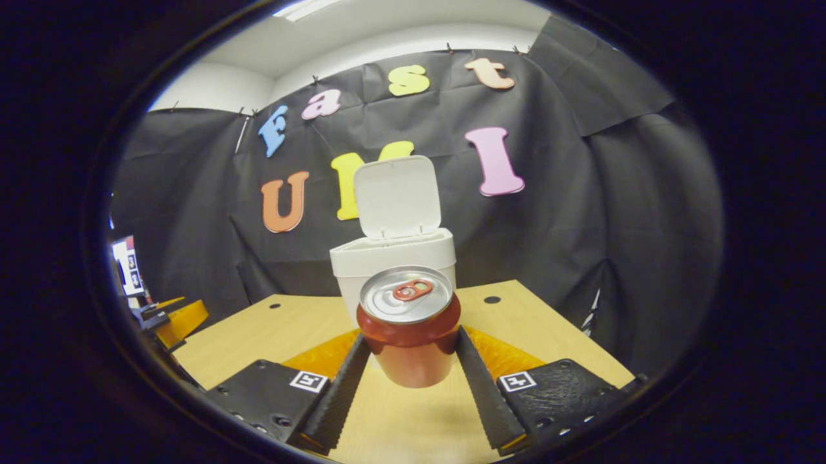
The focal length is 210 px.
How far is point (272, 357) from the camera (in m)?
0.343
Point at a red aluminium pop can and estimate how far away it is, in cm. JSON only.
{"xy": [408, 310], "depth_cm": 10.4}
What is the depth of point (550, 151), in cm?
58.0
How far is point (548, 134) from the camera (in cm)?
56.6
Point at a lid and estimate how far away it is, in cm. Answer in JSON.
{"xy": [397, 191], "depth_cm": 44.3}
